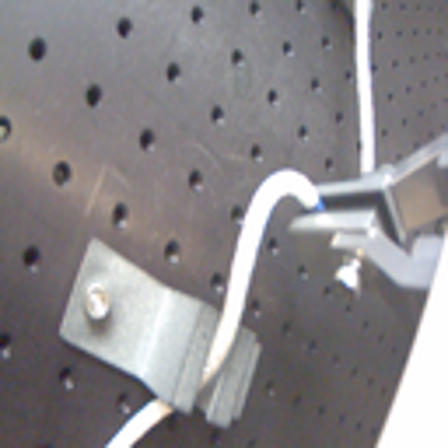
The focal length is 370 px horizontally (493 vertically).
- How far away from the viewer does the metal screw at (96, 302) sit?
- 12.0 cm, roughly.
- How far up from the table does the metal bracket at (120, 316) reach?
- It stands 2.8 cm high.
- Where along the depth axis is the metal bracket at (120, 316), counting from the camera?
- 12.8 cm or so.
